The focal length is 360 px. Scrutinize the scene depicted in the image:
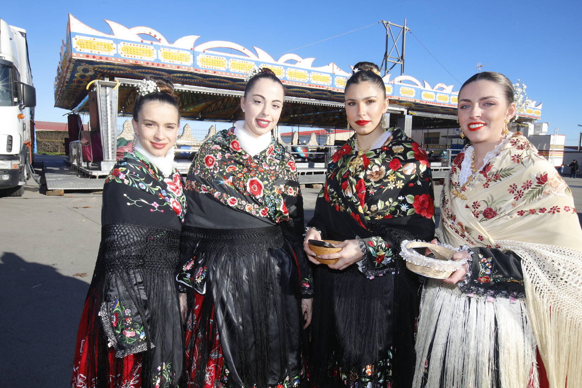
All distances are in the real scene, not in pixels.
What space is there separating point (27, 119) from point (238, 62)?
5.52 m

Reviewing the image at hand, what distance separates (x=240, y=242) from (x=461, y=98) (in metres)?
1.29

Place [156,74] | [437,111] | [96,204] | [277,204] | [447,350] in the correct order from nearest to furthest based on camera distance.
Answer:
[447,350], [277,204], [96,204], [156,74], [437,111]

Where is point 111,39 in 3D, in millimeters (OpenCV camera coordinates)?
(-4210, -3624, 8414)

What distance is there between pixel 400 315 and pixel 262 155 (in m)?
1.09

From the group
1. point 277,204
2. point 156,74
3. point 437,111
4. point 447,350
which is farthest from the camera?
point 437,111

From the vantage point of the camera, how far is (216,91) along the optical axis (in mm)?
10688

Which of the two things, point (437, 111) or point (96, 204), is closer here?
point (96, 204)

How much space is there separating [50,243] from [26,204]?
3336 millimetres

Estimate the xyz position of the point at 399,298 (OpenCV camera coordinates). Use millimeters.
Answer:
(532, 511, 1756)

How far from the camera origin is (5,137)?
6.73 meters

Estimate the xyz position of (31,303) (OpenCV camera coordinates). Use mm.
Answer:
(-2290, 964, 3170)

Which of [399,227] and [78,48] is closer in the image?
[399,227]

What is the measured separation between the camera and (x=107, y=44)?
8406mm

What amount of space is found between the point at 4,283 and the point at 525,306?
4.33 meters

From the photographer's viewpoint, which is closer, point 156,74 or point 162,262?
point 162,262

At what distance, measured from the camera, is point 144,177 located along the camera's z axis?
5.67ft

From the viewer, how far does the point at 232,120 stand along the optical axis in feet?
58.9

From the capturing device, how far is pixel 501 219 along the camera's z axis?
5.01 feet

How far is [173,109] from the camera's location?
1.87 m

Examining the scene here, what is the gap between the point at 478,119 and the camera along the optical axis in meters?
1.63

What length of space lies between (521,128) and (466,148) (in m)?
22.0

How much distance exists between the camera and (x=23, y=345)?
100 inches
